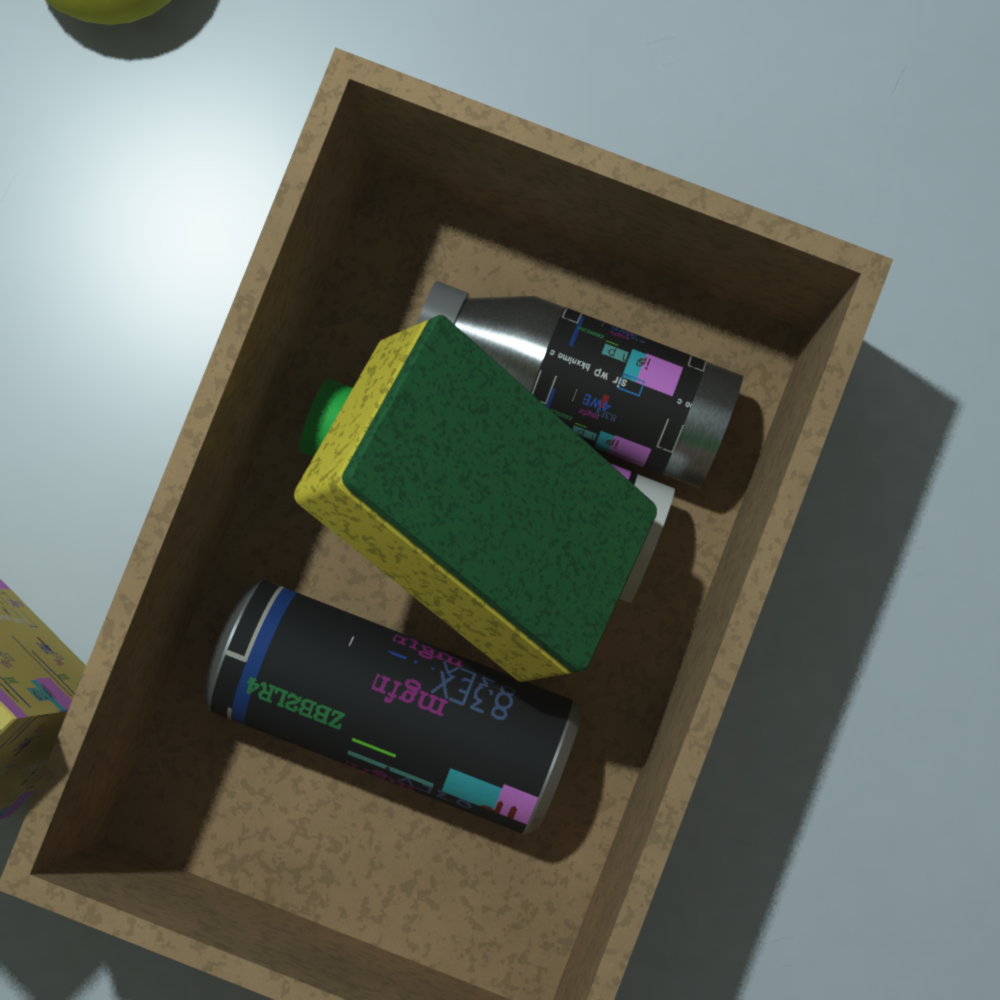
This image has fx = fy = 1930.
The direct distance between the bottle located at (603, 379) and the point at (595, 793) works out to 16.1 centimetres.
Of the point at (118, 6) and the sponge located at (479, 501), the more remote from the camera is the point at (118, 6).
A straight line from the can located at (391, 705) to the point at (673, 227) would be 19.8 centimetres long.
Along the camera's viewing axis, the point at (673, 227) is 67.8 centimetres out.
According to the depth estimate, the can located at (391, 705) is 69.6 centimetres from the camera.
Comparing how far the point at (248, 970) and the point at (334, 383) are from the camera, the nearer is the point at (248, 970).
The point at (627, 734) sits 74.7 centimetres from the camera.
